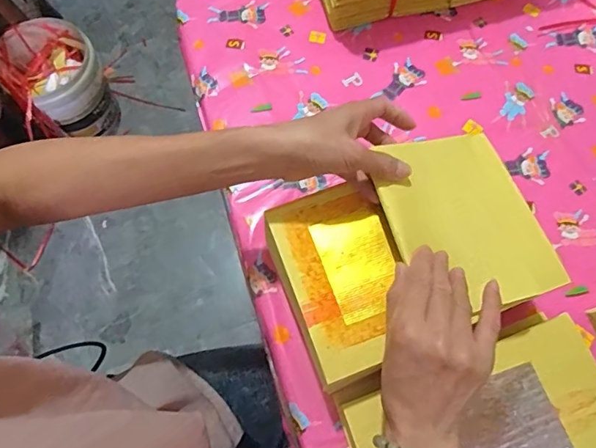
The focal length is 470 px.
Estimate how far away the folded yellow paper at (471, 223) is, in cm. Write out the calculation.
Edge pixels: (412, 142), (508, 307)
True span ~ 16.6 cm
Apparent span = sqrt((508 - 412)**2 + (307 - 142)**2) = 191 px
Depth = focal length * true span / apparent span = 470 * 16.6 / 191 = 40.8 cm
